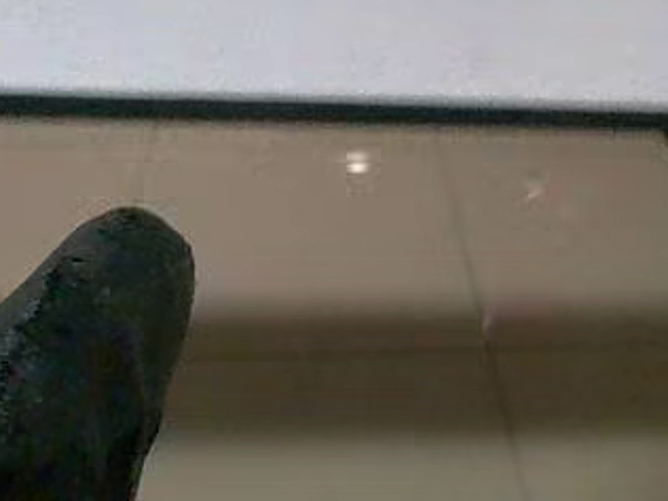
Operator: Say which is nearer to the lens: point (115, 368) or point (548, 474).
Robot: Point (115, 368).
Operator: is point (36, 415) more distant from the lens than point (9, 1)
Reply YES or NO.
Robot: NO.
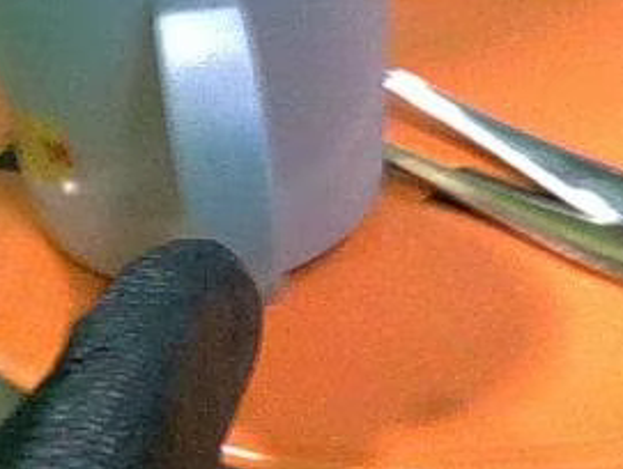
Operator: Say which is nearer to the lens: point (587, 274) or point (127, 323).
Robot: Point (127, 323).
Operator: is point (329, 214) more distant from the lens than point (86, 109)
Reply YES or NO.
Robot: YES.
